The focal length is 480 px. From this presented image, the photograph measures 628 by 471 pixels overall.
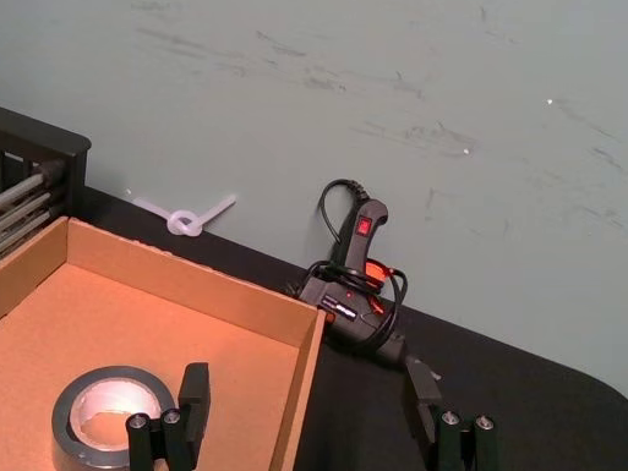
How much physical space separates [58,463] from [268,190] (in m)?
0.25

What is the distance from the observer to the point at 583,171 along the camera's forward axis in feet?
1.15

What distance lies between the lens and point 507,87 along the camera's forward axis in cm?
33.5

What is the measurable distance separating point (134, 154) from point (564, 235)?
0.36m

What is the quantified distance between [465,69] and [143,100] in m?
0.26

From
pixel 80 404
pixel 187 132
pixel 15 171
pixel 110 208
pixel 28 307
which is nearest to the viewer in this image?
pixel 80 404

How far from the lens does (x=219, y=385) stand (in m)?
0.30

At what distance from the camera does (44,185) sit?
0.31 meters

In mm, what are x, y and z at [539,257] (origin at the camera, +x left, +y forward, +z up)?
(-177, 387, -17)

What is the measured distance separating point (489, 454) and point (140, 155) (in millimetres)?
371

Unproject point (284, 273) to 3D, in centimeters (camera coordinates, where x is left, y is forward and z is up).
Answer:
(2.6, 42.5, -3.3)

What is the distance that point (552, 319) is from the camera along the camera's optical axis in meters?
0.41

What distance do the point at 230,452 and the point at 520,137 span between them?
28.4cm

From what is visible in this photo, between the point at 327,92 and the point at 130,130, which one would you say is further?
the point at 130,130

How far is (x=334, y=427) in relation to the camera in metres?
0.30

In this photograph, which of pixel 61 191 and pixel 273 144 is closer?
pixel 61 191

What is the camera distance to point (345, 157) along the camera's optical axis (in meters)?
0.38

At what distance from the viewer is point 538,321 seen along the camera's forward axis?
41.5 cm

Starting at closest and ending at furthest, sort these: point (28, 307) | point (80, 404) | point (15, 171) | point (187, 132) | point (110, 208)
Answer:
point (80, 404) < point (28, 307) < point (15, 171) < point (187, 132) < point (110, 208)

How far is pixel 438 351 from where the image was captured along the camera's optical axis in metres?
0.40

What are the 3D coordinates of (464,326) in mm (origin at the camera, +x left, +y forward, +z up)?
(-133, 434, -80)

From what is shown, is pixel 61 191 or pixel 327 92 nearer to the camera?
pixel 61 191

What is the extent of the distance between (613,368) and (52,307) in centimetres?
44.9
